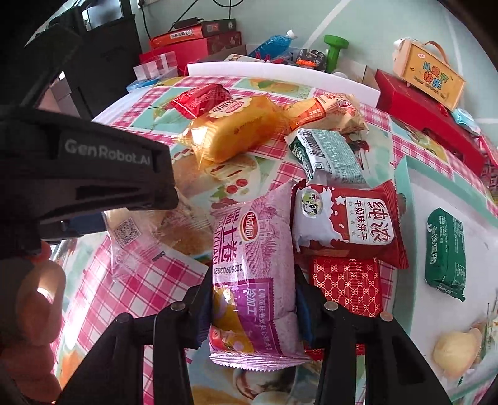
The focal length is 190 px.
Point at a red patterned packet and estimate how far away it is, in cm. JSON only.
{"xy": [347, 287], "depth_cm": 11.0}
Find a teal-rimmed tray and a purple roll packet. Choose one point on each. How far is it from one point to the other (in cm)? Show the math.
Teal-rimmed tray: at (405, 174), depth ~ 14.0 cm
Purple roll packet: at (252, 237), depth ~ 9.4 cm
Gap across the image ~ 15.8 cm
Depth gap = 14.0 - 9.4 = 4.6 cm
Straight-line distance = sqrt(gap across the image**2 + depth gap**2) = sqrt(15.8**2 + 4.6**2) = 16.5 cm
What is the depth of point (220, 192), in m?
0.163
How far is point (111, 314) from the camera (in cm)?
11.0
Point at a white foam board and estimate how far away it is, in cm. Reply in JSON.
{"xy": [280, 73], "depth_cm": 27.9}
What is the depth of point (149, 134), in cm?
21.9
